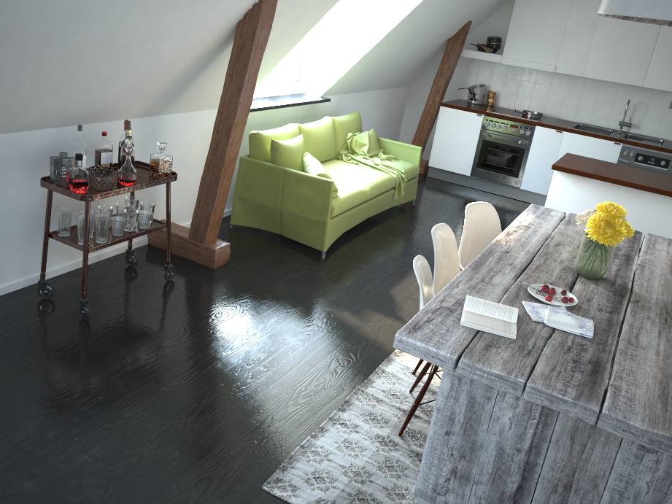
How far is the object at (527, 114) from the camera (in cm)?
754.1
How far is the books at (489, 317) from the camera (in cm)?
249.4
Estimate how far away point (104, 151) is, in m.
3.778
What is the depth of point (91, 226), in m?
3.639
